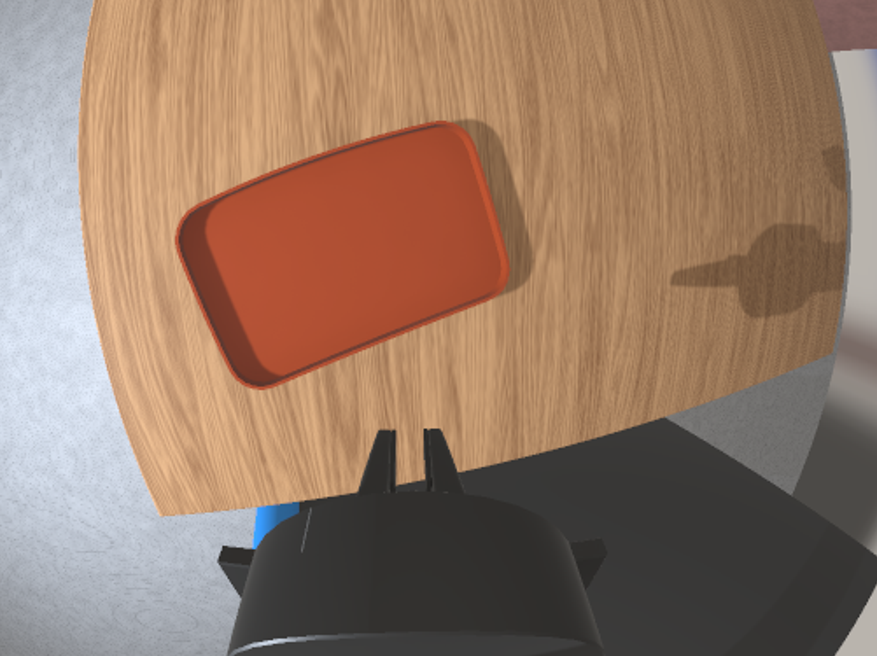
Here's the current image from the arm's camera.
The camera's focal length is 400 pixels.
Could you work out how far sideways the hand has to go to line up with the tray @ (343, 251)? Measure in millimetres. 37 mm left
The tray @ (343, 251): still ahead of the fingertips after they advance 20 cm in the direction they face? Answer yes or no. no
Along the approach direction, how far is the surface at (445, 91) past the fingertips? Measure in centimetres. 15.1 cm
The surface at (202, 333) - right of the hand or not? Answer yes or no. no
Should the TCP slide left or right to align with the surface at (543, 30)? right
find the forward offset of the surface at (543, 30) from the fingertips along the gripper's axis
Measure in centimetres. 18.0 cm
